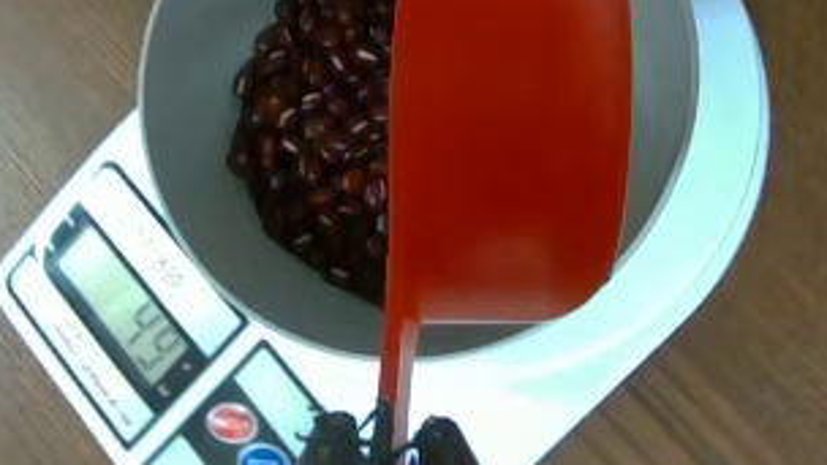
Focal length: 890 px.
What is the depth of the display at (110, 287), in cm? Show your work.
Actual size ≈ 5.0 cm
Endpoints: (73, 238), (170, 366)
Apparent size = √((170 − 73)² + (366 − 238)²) = 161 px
Depth = focal length × actual size ÷ apparent size = 890 × 5.0 ÷ 161 = 27.6 cm
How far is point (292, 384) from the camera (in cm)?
24.4
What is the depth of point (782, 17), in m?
0.25
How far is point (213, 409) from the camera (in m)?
0.25
